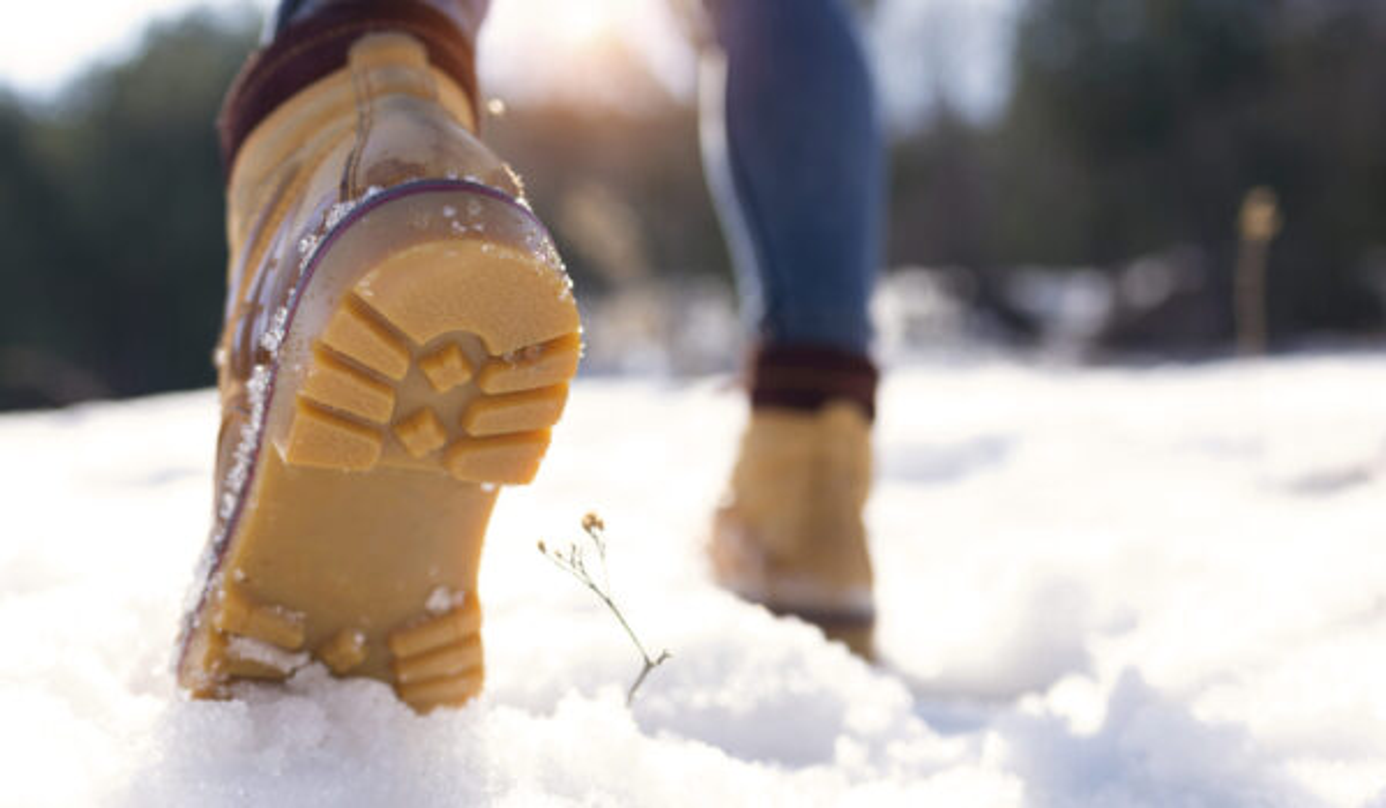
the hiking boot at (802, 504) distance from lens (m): 1.033
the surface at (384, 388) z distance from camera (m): 0.718
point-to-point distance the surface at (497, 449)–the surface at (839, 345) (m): 0.362
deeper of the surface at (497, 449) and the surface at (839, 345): surface at (839, 345)
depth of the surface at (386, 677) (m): 0.785
